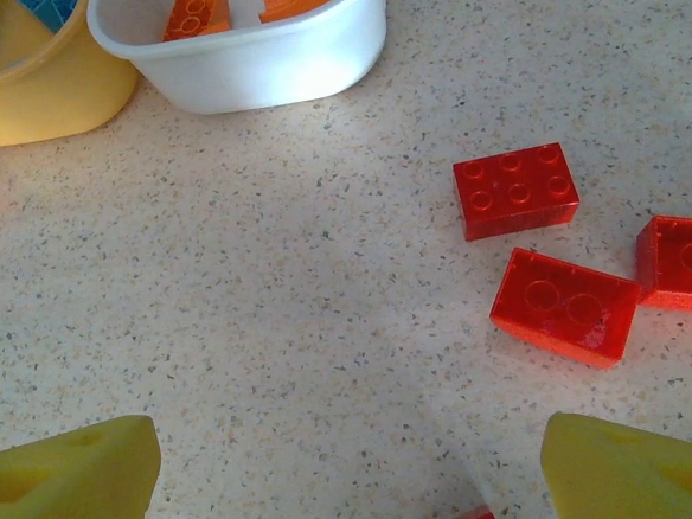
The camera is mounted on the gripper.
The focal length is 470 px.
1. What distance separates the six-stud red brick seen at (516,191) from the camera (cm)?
19.9cm.
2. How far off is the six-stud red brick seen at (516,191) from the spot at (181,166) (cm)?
19.0cm.
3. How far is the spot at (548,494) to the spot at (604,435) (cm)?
11.7cm.
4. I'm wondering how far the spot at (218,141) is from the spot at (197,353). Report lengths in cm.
12.8cm.
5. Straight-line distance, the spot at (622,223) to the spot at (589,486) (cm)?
16.3cm.
